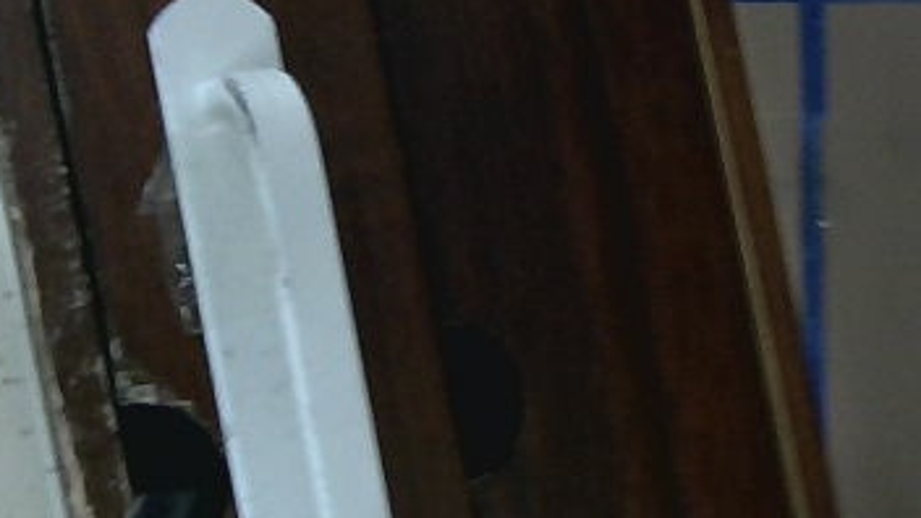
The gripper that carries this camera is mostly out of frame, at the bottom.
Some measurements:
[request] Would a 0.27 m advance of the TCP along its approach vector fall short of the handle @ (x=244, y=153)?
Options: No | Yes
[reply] No
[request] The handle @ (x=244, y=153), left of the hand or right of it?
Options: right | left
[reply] left
